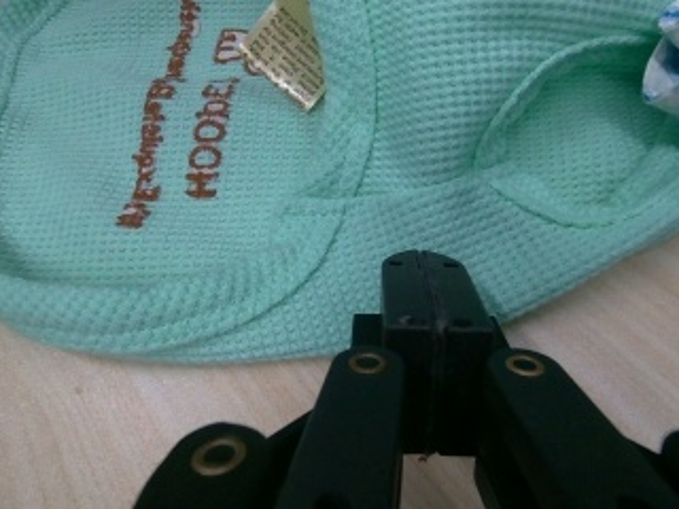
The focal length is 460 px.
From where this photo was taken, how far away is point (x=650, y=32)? 11.7 centimetres
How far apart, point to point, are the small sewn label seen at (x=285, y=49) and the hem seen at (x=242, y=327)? 9.0 centimetres
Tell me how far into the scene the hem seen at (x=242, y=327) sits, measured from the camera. 10.2 centimetres
